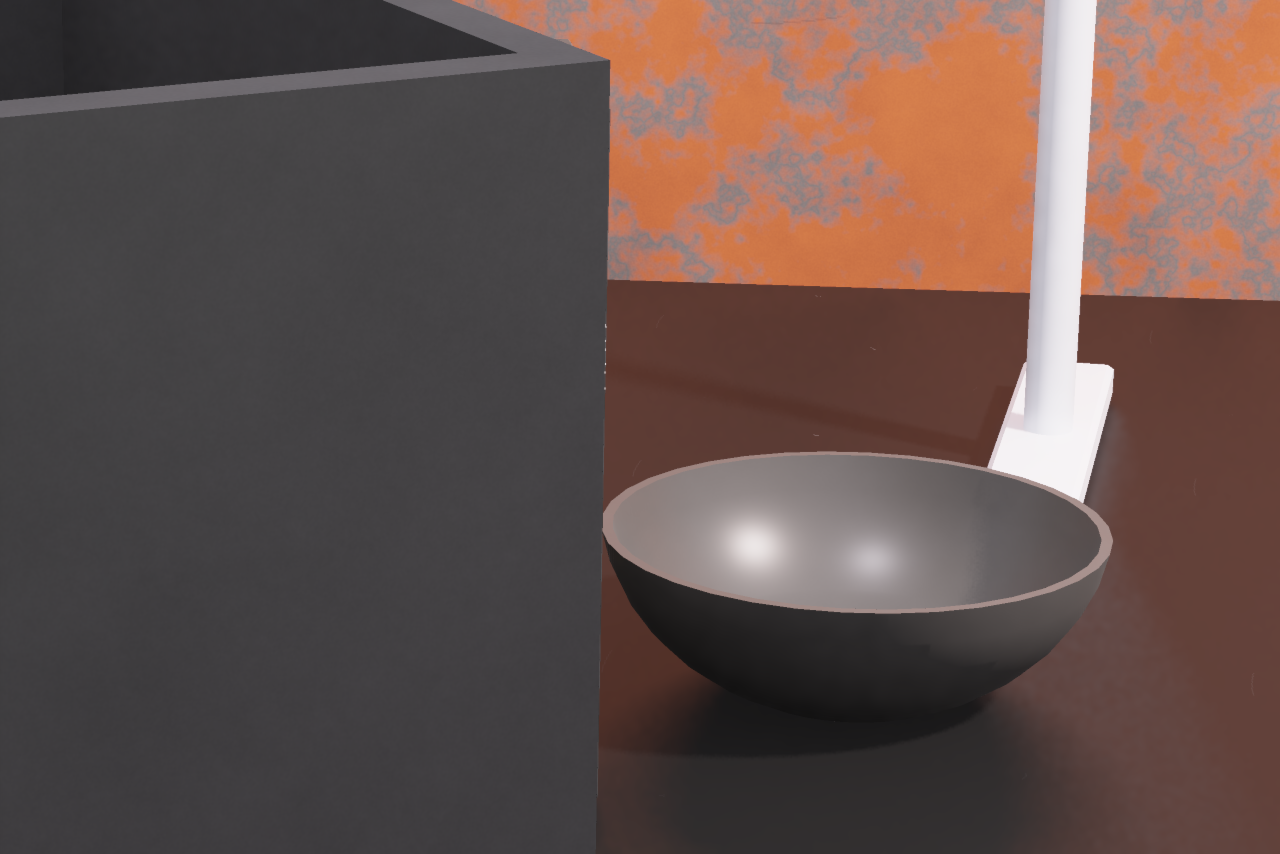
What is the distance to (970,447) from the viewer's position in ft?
4.117

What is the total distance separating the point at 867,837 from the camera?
0.947 m

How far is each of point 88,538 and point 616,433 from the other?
558mm

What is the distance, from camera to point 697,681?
1.047 meters

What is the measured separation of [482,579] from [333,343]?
0.060m

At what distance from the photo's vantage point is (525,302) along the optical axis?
74.5 centimetres

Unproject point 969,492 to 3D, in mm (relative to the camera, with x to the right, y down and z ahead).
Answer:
(91, 18, 1088)

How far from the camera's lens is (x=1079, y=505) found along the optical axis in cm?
105.8

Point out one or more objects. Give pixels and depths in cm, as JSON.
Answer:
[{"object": "bowl", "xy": [855, 561], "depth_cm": 109.2}]

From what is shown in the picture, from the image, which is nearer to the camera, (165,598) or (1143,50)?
(165,598)

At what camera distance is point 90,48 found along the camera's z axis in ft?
3.069

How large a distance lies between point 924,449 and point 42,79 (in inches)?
15.48

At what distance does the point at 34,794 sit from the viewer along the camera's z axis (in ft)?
2.364

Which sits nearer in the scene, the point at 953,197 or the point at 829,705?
the point at 829,705

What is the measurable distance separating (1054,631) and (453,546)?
29.0 cm

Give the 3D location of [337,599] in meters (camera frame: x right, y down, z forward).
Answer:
(-0.057, 0.033, 0.742)

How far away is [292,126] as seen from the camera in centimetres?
71.1
